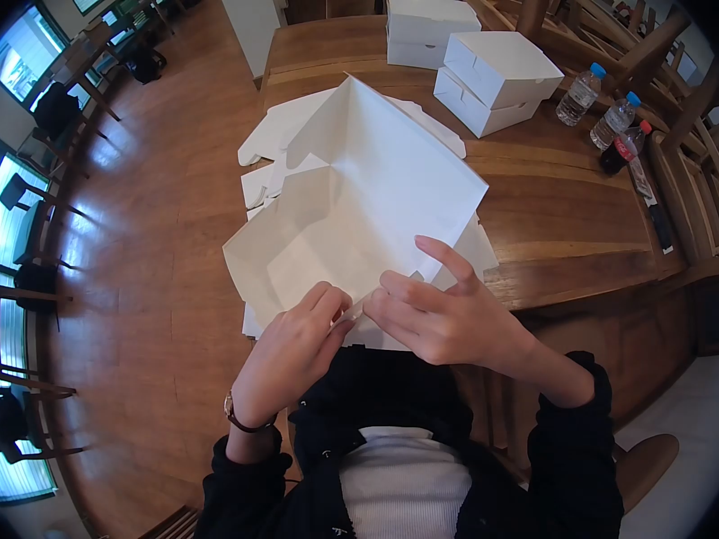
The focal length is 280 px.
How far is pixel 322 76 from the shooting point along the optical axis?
44.5cm

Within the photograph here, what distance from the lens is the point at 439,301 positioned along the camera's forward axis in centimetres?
17.7

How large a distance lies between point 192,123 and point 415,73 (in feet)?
5.430

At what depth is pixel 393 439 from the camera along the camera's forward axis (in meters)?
0.353

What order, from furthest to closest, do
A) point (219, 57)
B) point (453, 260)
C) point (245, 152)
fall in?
1. point (219, 57)
2. point (245, 152)
3. point (453, 260)

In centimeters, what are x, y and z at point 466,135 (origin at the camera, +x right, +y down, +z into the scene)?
(17.9, -22.4, 39.9)

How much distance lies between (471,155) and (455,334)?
12.88 inches

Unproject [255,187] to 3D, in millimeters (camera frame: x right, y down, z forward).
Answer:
(-154, -123, 379)

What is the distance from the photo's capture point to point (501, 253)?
0.347 metres

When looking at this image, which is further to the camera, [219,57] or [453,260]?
[219,57]

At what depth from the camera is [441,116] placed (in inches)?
16.17

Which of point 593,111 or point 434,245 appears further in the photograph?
point 593,111

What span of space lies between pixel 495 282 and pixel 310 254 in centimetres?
24.5

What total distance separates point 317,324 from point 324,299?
2.6 cm

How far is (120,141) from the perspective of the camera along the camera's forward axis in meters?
1.557

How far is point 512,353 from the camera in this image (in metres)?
0.199

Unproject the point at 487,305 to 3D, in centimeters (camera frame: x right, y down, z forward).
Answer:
(9.5, 2.7, 18.9)

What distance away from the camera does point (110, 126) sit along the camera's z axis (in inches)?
65.40

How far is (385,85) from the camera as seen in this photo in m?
0.435

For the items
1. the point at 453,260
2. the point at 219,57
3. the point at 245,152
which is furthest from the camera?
the point at 219,57

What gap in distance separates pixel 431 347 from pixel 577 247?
0.346 metres

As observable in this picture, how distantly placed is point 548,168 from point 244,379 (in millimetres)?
542
